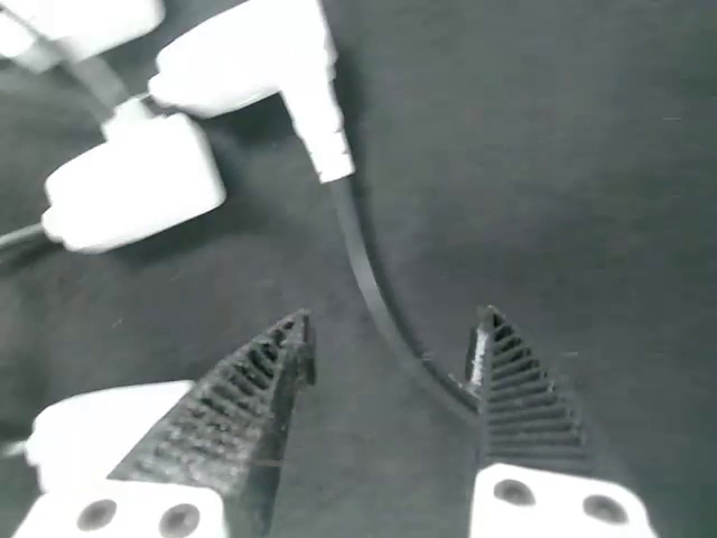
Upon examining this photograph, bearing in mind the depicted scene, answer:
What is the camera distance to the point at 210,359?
7.12 inches

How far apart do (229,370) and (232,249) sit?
8.2cm

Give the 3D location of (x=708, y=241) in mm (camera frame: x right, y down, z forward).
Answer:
(118, -7, 169)

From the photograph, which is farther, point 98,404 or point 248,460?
point 98,404

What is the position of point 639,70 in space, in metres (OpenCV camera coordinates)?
(0.097, -0.064, 0.172)

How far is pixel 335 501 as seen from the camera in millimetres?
176

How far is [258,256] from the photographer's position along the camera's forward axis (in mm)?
180

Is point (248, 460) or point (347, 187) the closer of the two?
point (248, 460)

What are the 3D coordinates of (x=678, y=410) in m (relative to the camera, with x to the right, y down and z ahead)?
(0.108, 0.049, 0.168)

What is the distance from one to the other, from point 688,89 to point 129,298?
20.6cm

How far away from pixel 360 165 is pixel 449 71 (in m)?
0.045

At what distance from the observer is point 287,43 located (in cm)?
15.6

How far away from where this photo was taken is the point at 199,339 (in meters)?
0.181

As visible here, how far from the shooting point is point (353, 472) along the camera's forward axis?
0.176 meters

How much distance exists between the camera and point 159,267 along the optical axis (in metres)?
0.183

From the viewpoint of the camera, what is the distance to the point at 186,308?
0.182 meters

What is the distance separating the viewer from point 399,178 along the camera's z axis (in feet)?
0.582

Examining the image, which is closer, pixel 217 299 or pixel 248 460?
pixel 248 460

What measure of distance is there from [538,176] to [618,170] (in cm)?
2.6

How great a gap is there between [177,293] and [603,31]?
0.566ft
